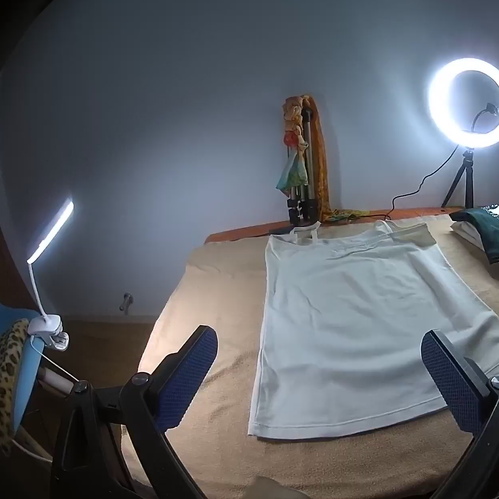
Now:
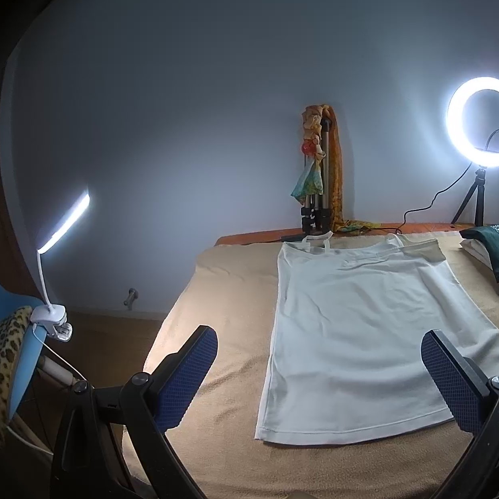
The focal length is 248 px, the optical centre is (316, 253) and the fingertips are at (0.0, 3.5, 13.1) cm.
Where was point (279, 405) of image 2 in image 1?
[271, 400]
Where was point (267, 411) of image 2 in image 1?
[259, 407]
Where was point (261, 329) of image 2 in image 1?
[251, 324]
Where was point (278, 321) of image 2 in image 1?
[267, 315]
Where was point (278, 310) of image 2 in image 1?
[267, 303]
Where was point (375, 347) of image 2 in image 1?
[367, 336]
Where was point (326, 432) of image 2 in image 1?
[319, 425]
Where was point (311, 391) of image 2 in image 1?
[303, 384]
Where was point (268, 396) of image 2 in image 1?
[259, 391]
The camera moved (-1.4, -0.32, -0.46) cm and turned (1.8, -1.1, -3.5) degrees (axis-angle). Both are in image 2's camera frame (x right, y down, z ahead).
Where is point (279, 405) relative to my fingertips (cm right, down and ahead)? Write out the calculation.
Match in image 1: (271, 400)
Lens distortion: too large to triangulate
Depth ≈ 24.3 cm
Right of the camera ≈ -4.2 cm
Down from the camera ≈ 17.4 cm
Offset = (right, down, depth) − fingertips = (-4.2, 17.4, 24.3) − (0.0, 3.5, 13.1) = (-4.2, 13.9, 11.2) cm
Between the fingers? no
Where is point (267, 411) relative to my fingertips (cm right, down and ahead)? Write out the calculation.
Match in image 1: (259, 407)
Lens distortion: too large to triangulate
Depth ≈ 23.2 cm
Right of the camera ≈ -5.5 cm
Down from the camera ≈ 17.7 cm
Offset = (right, down, depth) − fingertips = (-5.5, 17.7, 23.2) − (0.0, 3.5, 13.1) = (-5.5, 14.2, 10.1) cm
Between the fingers? no
